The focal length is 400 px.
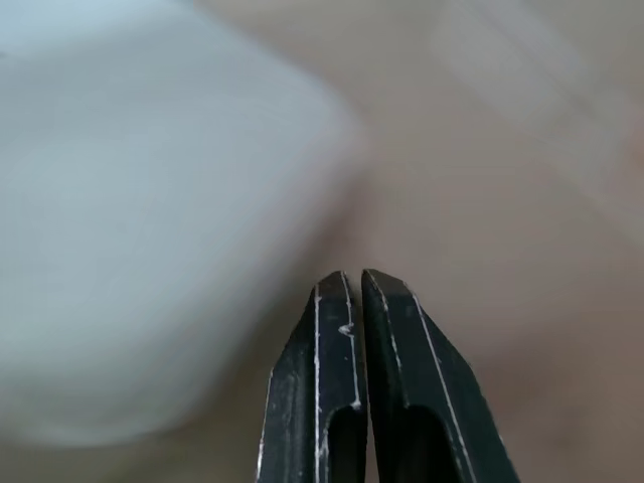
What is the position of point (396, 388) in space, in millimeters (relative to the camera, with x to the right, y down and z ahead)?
(12, 23, 61)

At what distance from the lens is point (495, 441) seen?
2.22 inches

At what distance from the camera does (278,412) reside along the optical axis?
0.059 metres

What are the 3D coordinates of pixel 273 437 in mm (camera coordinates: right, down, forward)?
(-6, 28, 56)

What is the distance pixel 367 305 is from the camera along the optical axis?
3.21 inches

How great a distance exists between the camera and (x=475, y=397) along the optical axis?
61mm

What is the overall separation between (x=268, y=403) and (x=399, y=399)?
20 millimetres

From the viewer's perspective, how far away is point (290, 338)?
75mm

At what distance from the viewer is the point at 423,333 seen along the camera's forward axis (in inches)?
2.70

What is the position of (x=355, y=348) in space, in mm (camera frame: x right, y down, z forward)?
(7, 18, 66)

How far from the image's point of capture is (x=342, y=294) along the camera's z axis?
0.078m

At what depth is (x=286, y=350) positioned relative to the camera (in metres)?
0.072

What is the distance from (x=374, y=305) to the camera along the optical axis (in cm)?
7.8
